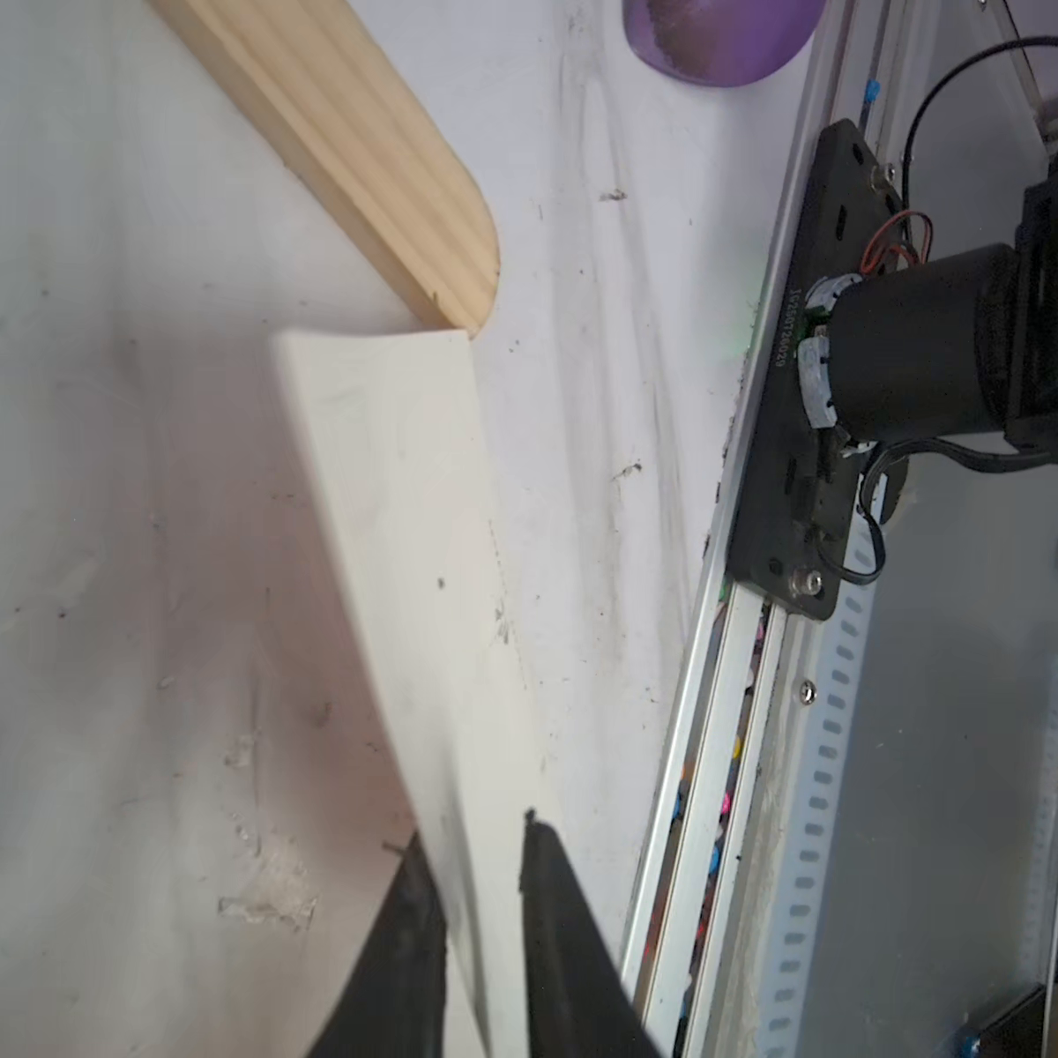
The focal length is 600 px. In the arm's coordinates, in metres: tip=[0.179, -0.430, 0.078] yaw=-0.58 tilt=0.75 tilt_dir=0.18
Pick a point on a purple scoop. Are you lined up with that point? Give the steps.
Purple scoop: at (711, 41)
Going straight down, the gripper lands at: (358, 745)
Gap right in the picture ≈ 0.119 m
Gap up in the picture ≈ 0.205 m
Picture right, in the arm's axes = (cos(yaw), sin(yaw)) = (cos(-0.58), sin(-0.58)) = (0.836, -0.548)
Picture up, in the arm's axes = (-sin(yaw), cos(yaw)) = (0.548, 0.836)
Move = gap right × picture right + gap up × picture up = 0.119 × (0.836, -0.548) + 0.205 × (0.548, 0.836) = (0.212, 0.106) m
Goal = tip + move = (0.179, -0.430) + (0.212, 0.106) = (0.391, -0.324) m
Length of the move = √(0.212² + 0.106²) = 0.237 m
Lined up (within 0.02 m)? 0.237 ≥ 0.02, so no
